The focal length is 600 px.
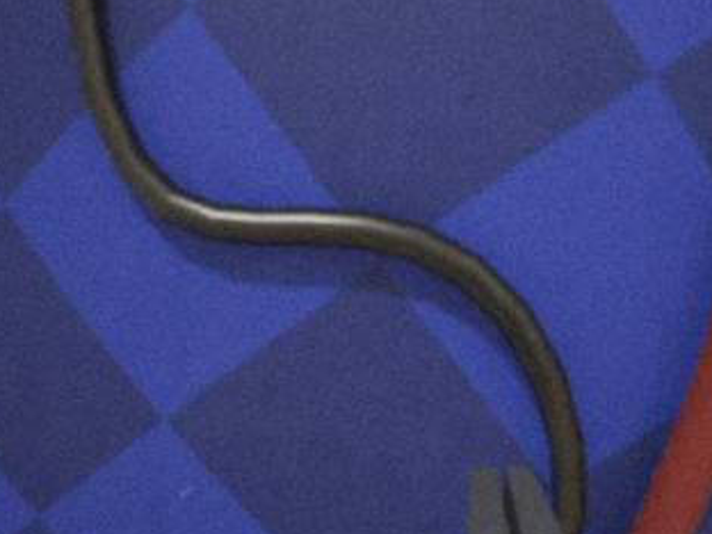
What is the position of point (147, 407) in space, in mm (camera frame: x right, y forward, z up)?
(-41, 111, -27)

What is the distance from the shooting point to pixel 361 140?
92mm

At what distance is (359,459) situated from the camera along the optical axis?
0.11m

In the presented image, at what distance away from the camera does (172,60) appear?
0.09 metres

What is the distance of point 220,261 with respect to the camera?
0.10 meters

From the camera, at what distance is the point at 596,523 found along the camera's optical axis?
102mm

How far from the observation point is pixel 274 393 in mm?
105

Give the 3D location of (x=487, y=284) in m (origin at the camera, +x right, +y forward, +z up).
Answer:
(0.019, 0.088, -0.003)

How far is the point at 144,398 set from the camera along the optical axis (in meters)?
0.11

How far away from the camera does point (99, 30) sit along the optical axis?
0.296ft

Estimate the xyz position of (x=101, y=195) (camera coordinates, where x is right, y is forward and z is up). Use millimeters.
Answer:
(-46, 101, 13)

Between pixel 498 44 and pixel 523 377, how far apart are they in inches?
2.14

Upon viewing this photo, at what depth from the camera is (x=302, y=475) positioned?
109 millimetres
